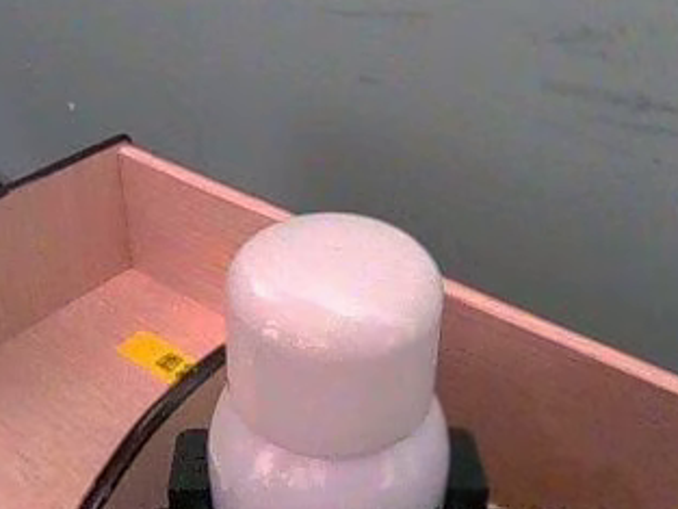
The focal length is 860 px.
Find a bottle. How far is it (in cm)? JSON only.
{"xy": [326, 432], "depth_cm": 12.6}
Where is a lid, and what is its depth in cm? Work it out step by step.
Location: (336, 299)
Edge pixels: (334, 215), (334, 455)
Size in pixels = 455 - 215 = 240 px
Physical size: about 3.7 cm
Depth = focal length * physical size / size in pixels = 860 * 3.7 / 240 = 13.3 cm
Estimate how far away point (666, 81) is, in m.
0.270
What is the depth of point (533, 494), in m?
0.244
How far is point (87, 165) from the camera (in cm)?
30.6
